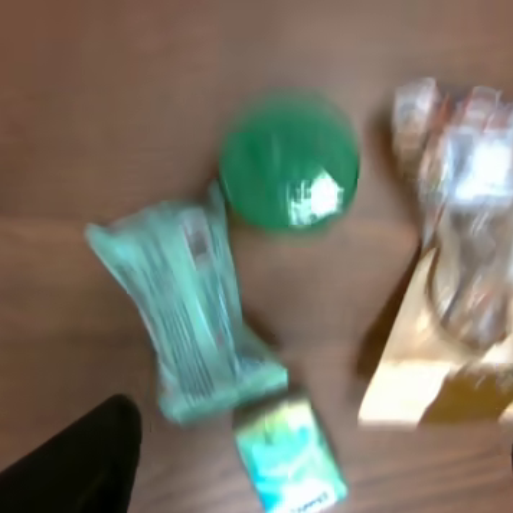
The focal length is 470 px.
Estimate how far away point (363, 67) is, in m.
0.294
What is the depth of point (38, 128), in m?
0.275
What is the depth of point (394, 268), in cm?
31.1
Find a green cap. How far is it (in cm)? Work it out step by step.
Location: (290, 153)
Edge pixels: (221, 162), (358, 162)
Size in the image = 358 − 221 = 137 px
Actual size ≈ 6.2 cm
Depth = focal length × actual size ÷ size in the image = 470 × 6.2 ÷ 137 = 21.3 cm
